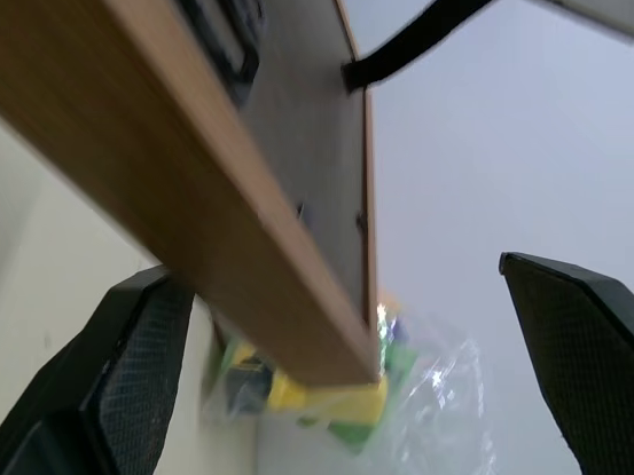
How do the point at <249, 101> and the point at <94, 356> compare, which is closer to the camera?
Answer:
the point at <94, 356>
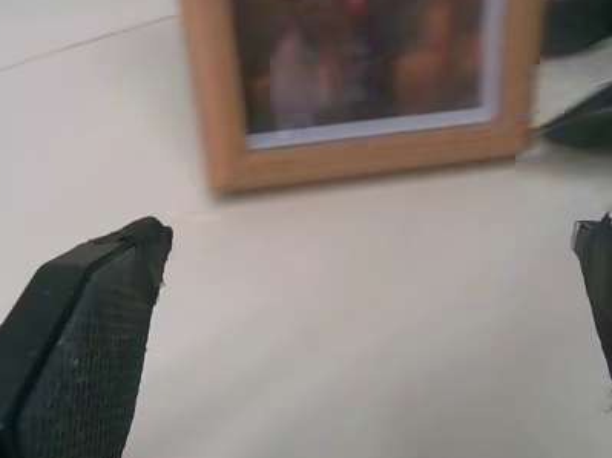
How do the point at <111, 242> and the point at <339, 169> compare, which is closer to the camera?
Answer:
the point at <111, 242>
